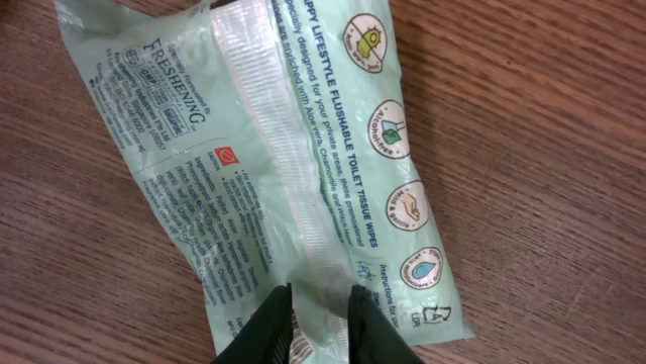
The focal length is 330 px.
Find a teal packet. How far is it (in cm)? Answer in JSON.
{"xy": [245, 91], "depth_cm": 8.5}
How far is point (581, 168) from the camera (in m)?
0.105
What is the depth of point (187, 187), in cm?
9.7
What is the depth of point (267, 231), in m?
0.100
